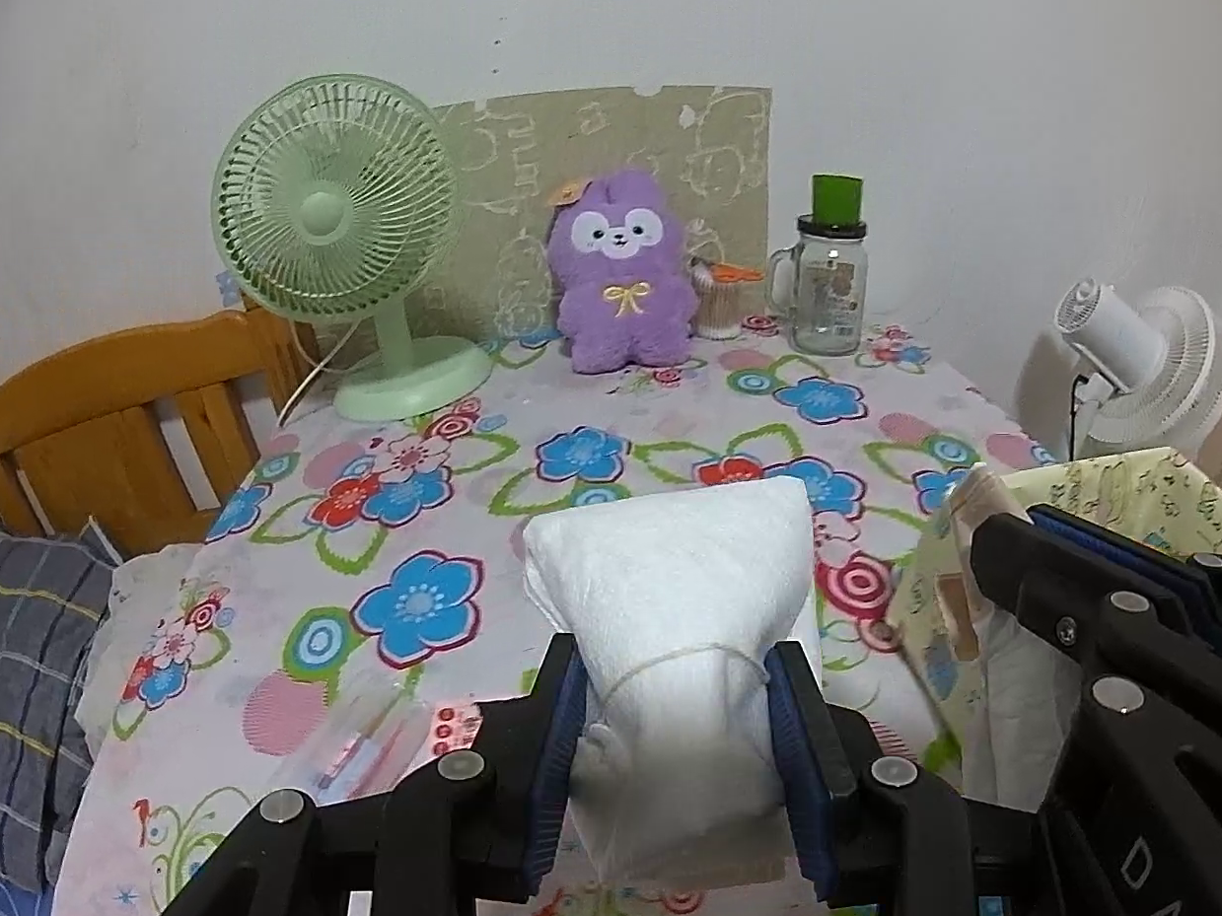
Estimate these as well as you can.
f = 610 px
Query: Compared to the green fan at <332, 205>, does the purple plush toy at <617, 250> lie to the left or the right in this wrist-camera image?
(1) left
(2) right
Result: (2)
Query: Is the purple plush toy at <617, 250> too wide to grasp if the fingers open to 52 millimetres?
(1) Yes
(2) No
Result: (1)
Query: depth check: moving the purple plush toy at <617, 250> to the green fan at <332, 205>, does it go closer to the camera or farther from it?
(1) farther
(2) closer
Result: (2)
